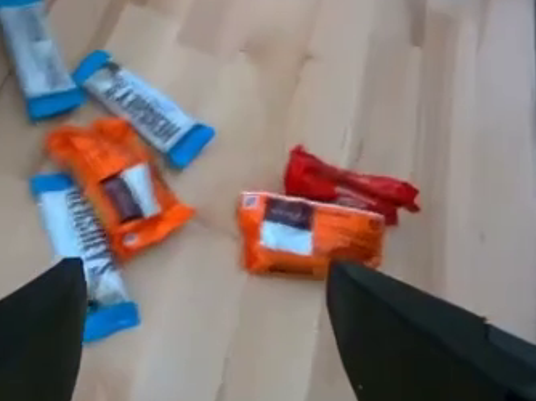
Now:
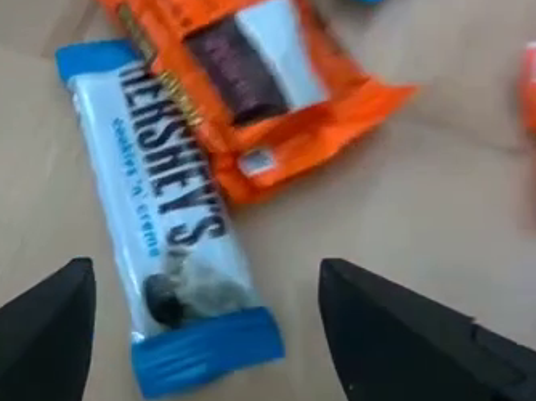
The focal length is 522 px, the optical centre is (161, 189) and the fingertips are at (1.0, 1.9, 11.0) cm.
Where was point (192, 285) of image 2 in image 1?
[101, 293]
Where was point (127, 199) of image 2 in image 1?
[71, 253]
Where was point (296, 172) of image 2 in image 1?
[147, 244]
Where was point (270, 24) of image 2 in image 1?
[137, 177]
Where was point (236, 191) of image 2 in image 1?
[120, 252]
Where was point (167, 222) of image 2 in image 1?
[90, 265]
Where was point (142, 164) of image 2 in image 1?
[77, 238]
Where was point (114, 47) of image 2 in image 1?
[62, 178]
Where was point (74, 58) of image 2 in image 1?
[41, 183]
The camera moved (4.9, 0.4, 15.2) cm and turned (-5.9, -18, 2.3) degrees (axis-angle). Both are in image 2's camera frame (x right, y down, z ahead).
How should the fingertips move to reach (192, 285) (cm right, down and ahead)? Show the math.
Match in image 1: (101, 293)
Lens distortion: small
Corrected for the turn = (101, 293) rotated by (5.9, 18, -2.3) degrees = (270, 238)
Disparity in x = 270 - 192 = 78 px
Pixels from centre = 270 - 161 = 109 px
Depth = (focal length · move right - pixels from centre · move ahead) / disparity = (522 · 4.9 - 109 · 15.2) / 78 = (2557.8 - 1656.8) / 78 = 901 / 78 = 11.6 cm
Right of the camera = (x - centre x) · depth / focal length = (192 - 161) · 11.6 / 522 = 0.7 cm
Down from the camera = (y - centre y) · depth / focal length = (285 - 189) · 11.6 / 522 = 2.1 cm
From the fingertips = (right, down, depth) - fingertips = (0.7, 2.1, 11.6) - (1.0, 1.9, 11.0) = (-0.3, 0.2, 0.6) cm
Between the fingers? yes
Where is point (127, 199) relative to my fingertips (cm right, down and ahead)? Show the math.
Match in image 1: (71, 253)
Lens distortion: small
Corrected for the turn = (71, 253) rotated by (5.9, 18, -2.3) degrees = (238, 199)
Disparity in x = 238 - 127 = 111 px
Pixels from centre = 238 - 161 = 77 px
Depth = (focal length · move right - pixels from centre · move ahead) / disparity = (522 · 4.9 - 77 · 15.2) / 111 = (2557.8 - 1170.4) / 111 = 1387.4 / 111 = 12.5 cm
Right of the camera = (x - centre x) · depth / focal length = (127 - 161) · 12.5 / 522 = -0.8 cm
Down from the camera = (y - centre y) · depth / focal length = (199 - 189) · 12.5 / 522 = 0.2 cm
From the fingertips = (right, down, depth) - fingertips = (-0.8, 0.2, 12.5) - (1.0, 1.9, 11.0) = (-1.8, -1.7, 1.5) cm
Between the fingers? no
